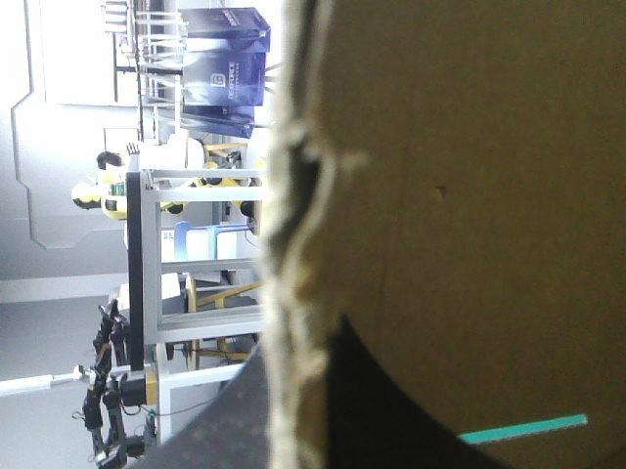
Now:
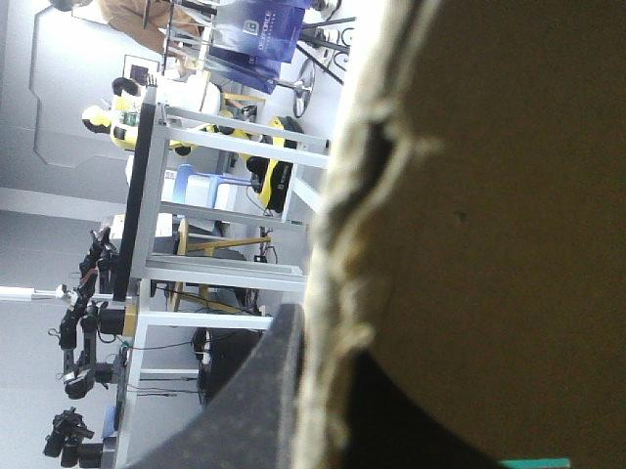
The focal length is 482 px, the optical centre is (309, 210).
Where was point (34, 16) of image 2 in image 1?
[10, 110]
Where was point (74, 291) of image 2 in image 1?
[91, 370]
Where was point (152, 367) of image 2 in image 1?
hidden
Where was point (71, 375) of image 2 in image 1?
[103, 455]
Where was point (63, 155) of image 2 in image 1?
[60, 237]
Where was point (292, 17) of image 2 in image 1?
[255, 62]
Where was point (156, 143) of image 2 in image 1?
[147, 208]
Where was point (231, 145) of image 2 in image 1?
[221, 194]
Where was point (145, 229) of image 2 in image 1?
[150, 293]
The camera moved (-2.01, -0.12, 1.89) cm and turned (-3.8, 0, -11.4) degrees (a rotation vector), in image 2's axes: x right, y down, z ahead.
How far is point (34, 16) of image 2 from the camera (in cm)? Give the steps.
Same point in image 1: (10, 110)
Lens distortion: small
With the camera's turn undone = (10, 110) rotated by (3.8, 0, 11.4) degrees = (33, 18)
Disparity in y = 18 - 16 = 2 px, too small to triangulate
Depth by eye ~ 436.4 cm
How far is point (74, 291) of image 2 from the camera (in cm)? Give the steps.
Same point in image 1: (91, 370)
Lens distortion: small
With the camera's turn undone = (91, 370) rotated by (3.8, 0, 11.4) degrees = (71, 290)
Disparity in x = 71 - 74 = -3 px, too small to triangulate
Depth by eye ~ 192.5 cm
